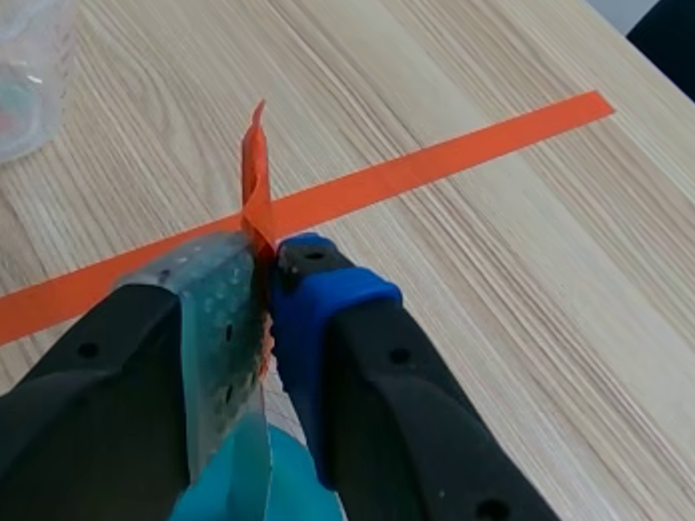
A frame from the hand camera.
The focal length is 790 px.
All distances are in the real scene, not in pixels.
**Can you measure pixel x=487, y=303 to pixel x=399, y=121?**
~115 millimetres

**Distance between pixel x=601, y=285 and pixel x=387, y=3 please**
~215 millimetres

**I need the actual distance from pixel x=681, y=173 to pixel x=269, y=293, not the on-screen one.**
~389 millimetres

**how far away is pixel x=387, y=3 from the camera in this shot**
~474 millimetres

